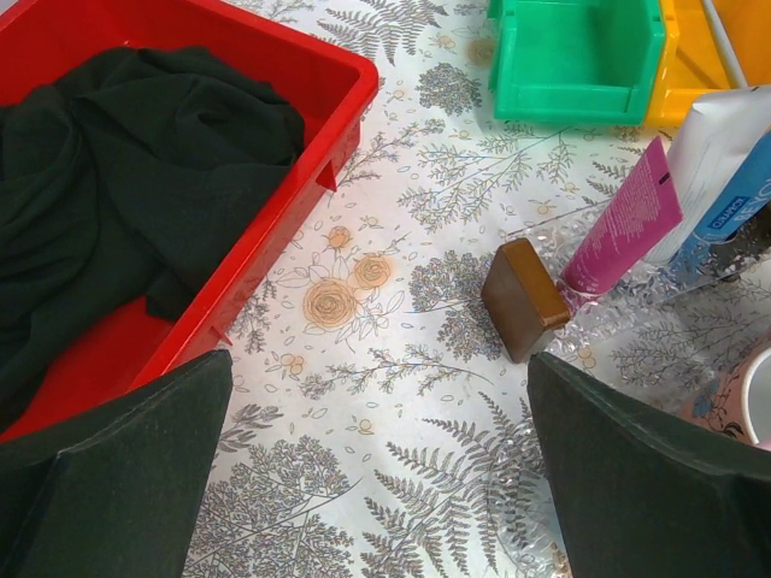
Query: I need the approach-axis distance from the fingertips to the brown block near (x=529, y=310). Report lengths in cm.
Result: 11
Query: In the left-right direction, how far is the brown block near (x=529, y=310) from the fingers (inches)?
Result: right by 3
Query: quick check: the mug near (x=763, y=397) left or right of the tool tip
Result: right
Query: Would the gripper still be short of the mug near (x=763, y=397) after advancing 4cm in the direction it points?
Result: Yes.
